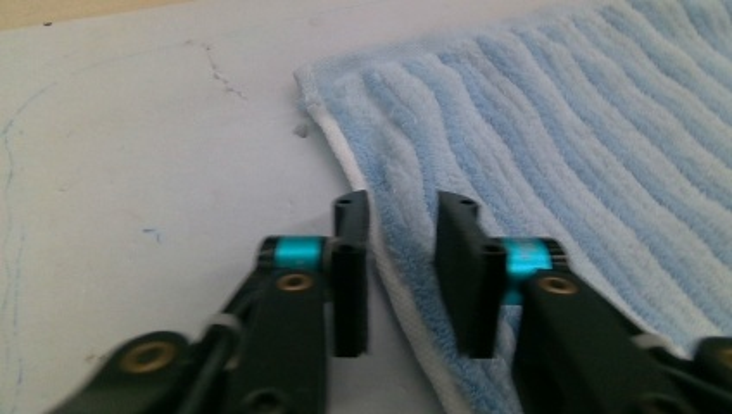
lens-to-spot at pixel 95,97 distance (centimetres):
13.9
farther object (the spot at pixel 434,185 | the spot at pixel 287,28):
spot at pixel 287,28
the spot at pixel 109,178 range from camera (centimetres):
12.1
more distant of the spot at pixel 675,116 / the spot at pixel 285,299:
spot at pixel 675,116
